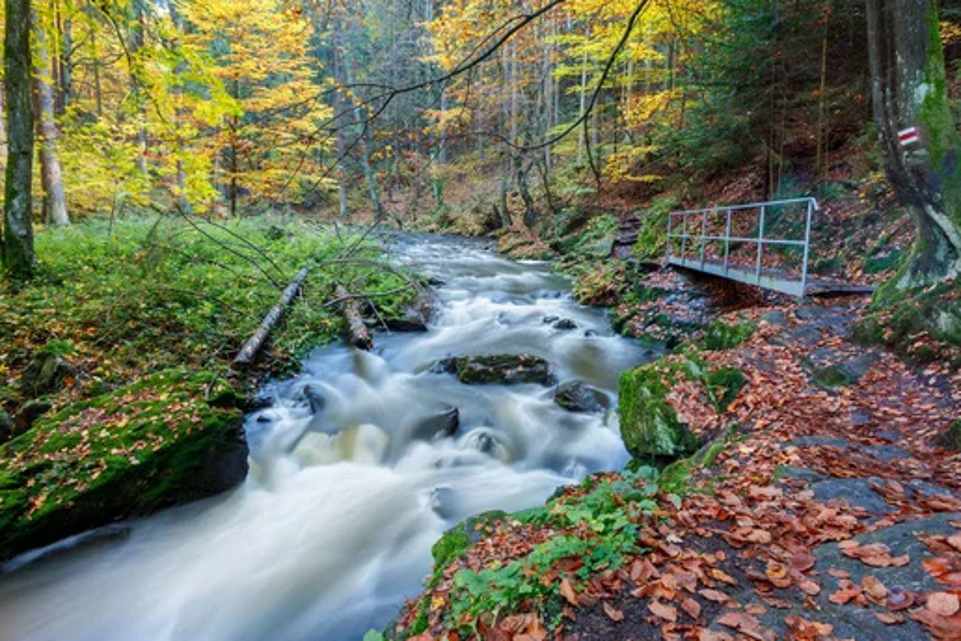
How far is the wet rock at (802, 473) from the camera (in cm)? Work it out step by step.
Edges: (774, 472), (825, 477)
Actual size ≈ 31.6 cm
Size in the image = √((825 - 774)² + (477 - 472)²) = 51 px
Focal length ≈ 490 px
Distance from the camera = focal length × actual size / size in the image = 490 × 31.6 / 51 = 303.6 cm
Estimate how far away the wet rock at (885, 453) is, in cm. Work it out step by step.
Edges: (861, 450), (908, 452)
Actual size ≈ 32.4 cm
Size in the image = √((908 - 861)² + (452 - 450)²) = 47 px
Distance from the camera = focal length × actual size / size in the image = 490 × 32.4 / 47 = 337.8 cm
